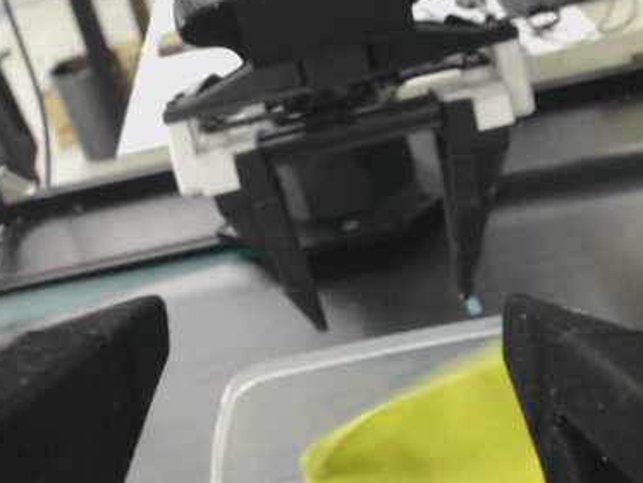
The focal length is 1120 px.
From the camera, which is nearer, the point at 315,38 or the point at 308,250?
the point at 315,38

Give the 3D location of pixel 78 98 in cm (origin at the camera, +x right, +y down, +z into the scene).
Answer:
(-54.8, -32.1, 252.6)

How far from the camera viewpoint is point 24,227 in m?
0.952

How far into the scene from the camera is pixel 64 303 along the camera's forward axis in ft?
2.713

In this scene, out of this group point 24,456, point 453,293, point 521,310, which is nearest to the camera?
point 24,456

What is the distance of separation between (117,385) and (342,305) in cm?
61.1

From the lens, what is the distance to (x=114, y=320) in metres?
0.135

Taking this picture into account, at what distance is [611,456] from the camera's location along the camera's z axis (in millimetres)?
113

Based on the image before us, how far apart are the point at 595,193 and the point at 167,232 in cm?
33.2

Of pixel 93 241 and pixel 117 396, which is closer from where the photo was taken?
pixel 117 396

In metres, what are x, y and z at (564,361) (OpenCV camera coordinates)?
(0.027, 0.013, 0.125)

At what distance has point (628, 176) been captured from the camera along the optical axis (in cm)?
80.8

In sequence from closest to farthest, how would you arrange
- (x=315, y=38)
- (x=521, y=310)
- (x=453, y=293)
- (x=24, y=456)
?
(x=24, y=456) < (x=521, y=310) < (x=315, y=38) < (x=453, y=293)

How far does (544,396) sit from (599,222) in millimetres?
652

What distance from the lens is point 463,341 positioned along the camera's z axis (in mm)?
596

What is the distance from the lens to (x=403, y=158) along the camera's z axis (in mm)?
819

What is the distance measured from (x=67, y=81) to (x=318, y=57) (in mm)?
2230

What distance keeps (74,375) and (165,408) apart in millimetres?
583

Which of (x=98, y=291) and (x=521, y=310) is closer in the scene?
(x=521, y=310)

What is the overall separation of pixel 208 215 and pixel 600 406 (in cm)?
80.0

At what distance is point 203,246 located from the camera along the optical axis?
83.8 cm

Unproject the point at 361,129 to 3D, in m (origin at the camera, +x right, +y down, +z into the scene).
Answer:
(0.014, -0.040, 0.402)

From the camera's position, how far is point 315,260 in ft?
2.611
